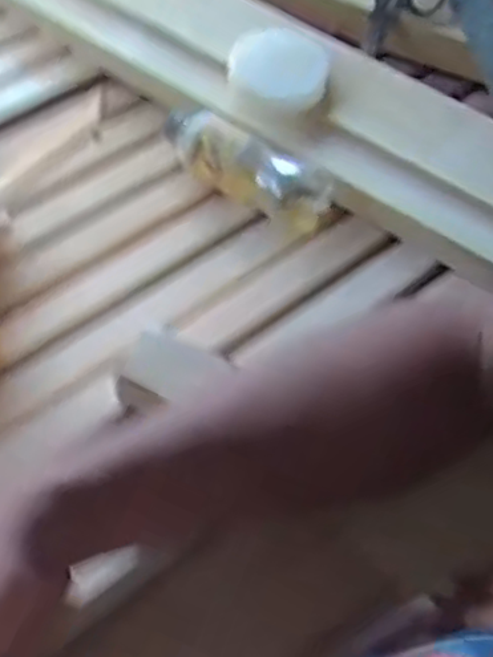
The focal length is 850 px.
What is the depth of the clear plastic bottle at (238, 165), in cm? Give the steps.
Edges: (165, 122), (328, 213)
Actual size ≈ 16.7 cm
Apparent size = √((328 - 165)² + (213 - 122)²) = 187 px
Distance = focal length × actual size / apparent size = 850 × 16.7 / 187 = 75.9 cm
